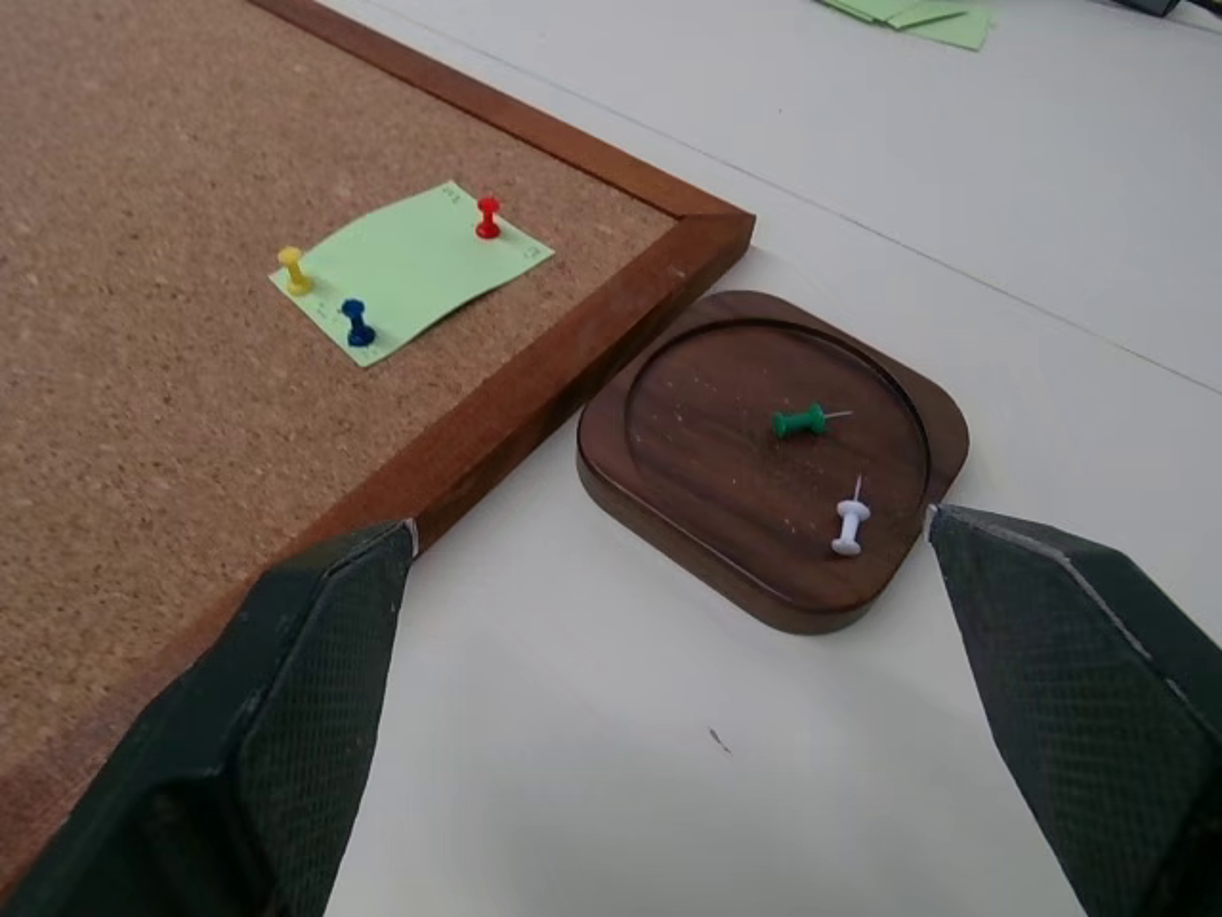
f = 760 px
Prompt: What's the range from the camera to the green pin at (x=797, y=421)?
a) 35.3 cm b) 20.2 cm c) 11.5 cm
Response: b)

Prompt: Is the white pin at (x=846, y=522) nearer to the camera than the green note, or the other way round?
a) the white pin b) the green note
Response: a)

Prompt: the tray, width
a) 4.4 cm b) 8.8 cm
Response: b)

